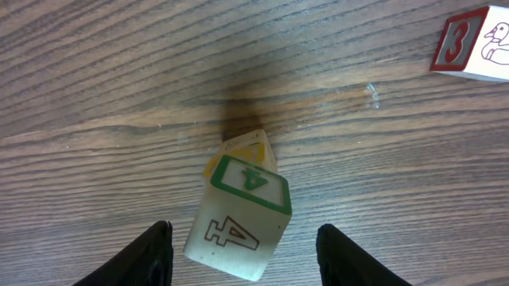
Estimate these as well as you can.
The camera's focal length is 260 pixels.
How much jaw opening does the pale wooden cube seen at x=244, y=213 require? 0.028 meters
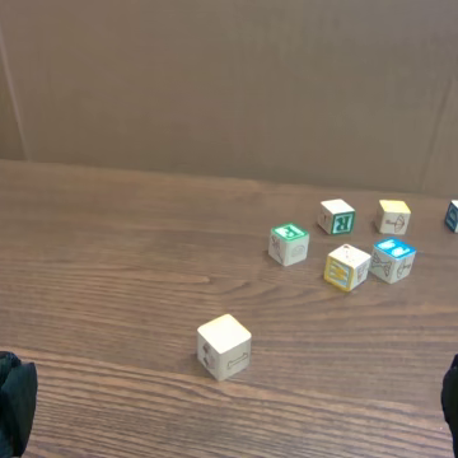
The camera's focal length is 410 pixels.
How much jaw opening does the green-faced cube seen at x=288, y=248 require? 0.040 meters
